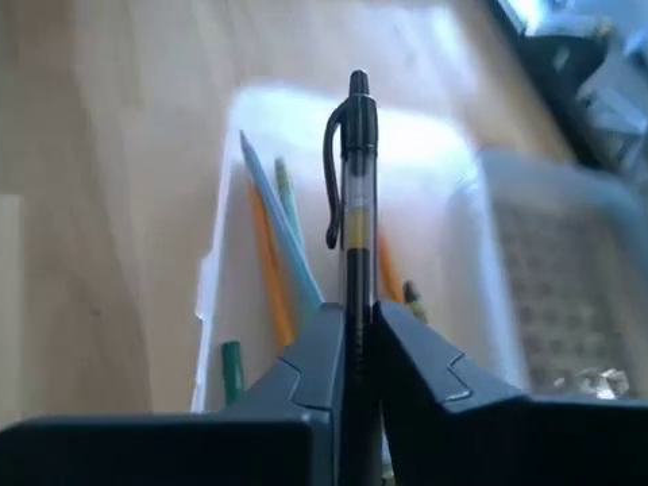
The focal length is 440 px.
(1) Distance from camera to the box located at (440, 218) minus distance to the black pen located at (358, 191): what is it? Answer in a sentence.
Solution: The box located at (440, 218) is farther by 15.8 cm.
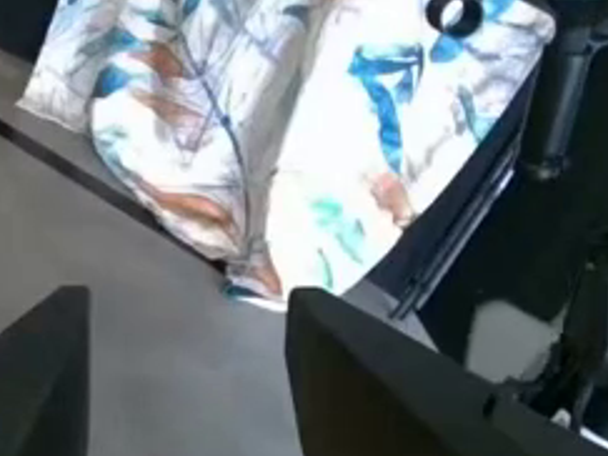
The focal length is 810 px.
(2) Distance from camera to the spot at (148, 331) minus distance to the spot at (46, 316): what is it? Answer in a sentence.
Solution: The spot at (148, 331) is farther by 173.1 cm.
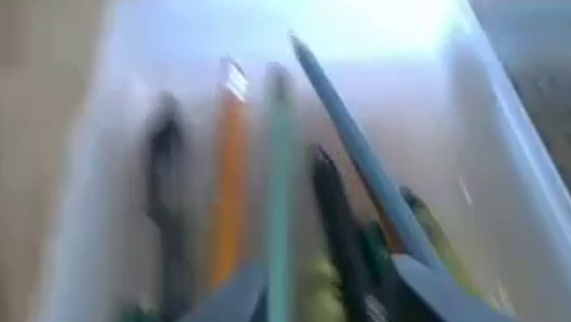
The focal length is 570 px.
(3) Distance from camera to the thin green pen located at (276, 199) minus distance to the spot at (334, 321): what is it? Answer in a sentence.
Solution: The thin green pen located at (276, 199) is farther by 3.1 cm.
